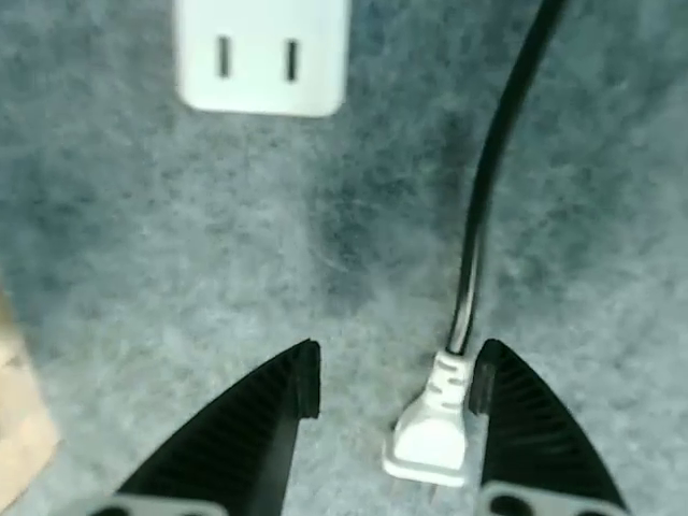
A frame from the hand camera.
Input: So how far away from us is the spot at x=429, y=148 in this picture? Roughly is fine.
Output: The spot at x=429, y=148 sits about 4 in away.
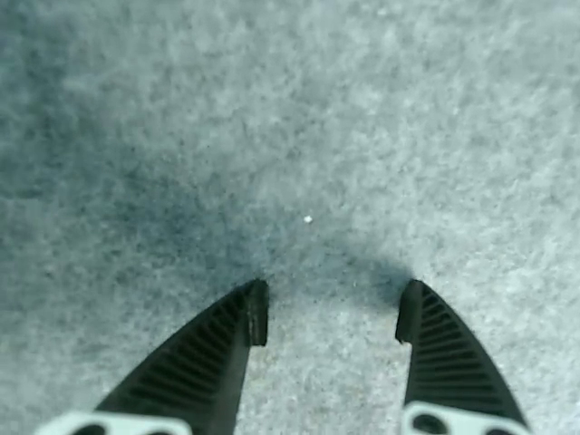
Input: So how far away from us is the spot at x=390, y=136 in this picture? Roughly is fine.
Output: The spot at x=390, y=136 sits about 4 in away.
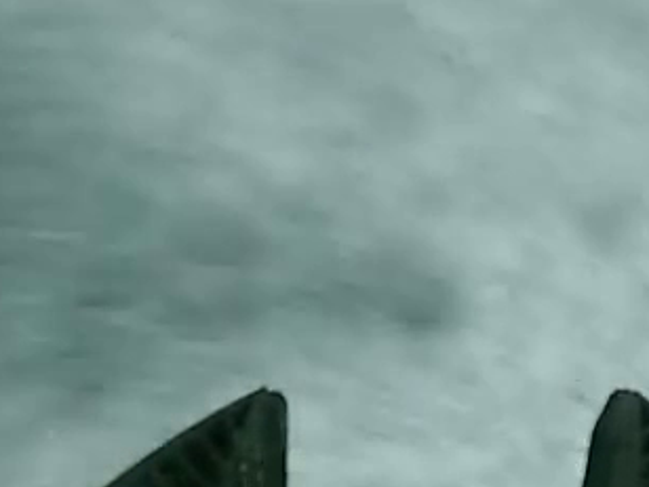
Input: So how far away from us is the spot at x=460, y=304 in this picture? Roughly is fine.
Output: The spot at x=460, y=304 sits about 6 in away.
